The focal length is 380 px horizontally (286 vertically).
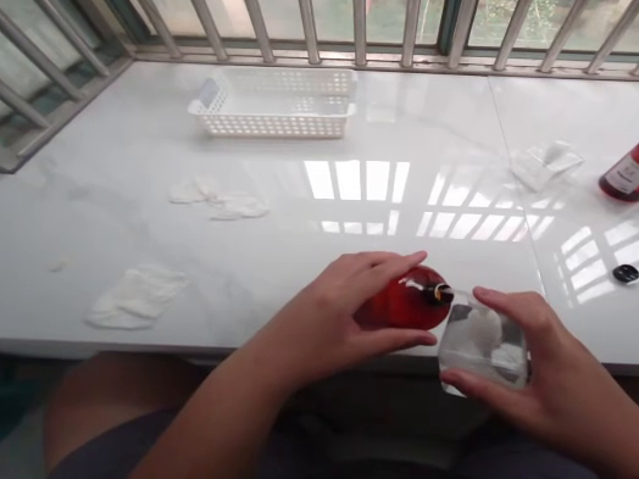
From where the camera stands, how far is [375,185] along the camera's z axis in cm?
127.4

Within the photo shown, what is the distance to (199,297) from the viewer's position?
514 millimetres

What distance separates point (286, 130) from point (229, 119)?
0.10 metres

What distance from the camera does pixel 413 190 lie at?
4.724 ft

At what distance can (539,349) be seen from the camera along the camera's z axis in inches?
11.38

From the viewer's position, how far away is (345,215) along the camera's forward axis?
1627mm

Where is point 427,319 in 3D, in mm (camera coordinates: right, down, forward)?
(99, 90, 364)

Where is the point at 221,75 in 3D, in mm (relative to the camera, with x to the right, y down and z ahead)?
(-187, -399, 660)

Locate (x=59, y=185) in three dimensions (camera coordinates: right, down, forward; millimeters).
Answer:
(-390, -119, 639)

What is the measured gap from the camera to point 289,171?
4.236ft

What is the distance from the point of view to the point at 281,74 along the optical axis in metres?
0.64

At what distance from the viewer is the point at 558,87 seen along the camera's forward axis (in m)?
0.67

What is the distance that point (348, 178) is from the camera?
50.37 inches
